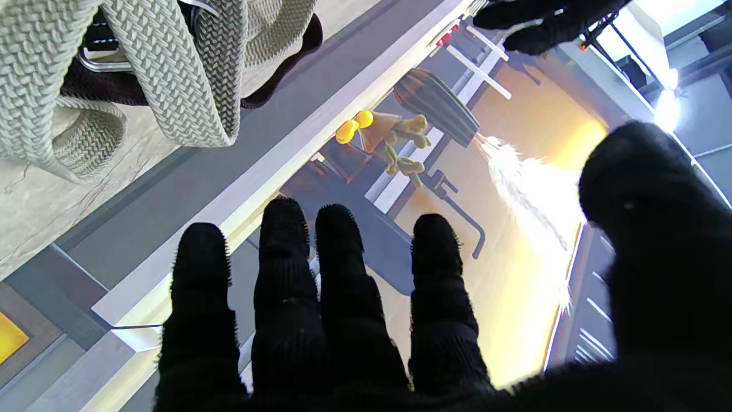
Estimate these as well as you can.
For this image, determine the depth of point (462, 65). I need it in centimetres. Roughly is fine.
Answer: 81 cm
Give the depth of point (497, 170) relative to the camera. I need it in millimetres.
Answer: 709 mm
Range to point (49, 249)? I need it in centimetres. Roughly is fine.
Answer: 37 cm
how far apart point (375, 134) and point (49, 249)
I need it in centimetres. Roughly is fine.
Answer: 48 cm
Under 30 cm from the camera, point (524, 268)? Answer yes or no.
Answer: no
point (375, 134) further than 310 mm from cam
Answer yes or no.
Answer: yes
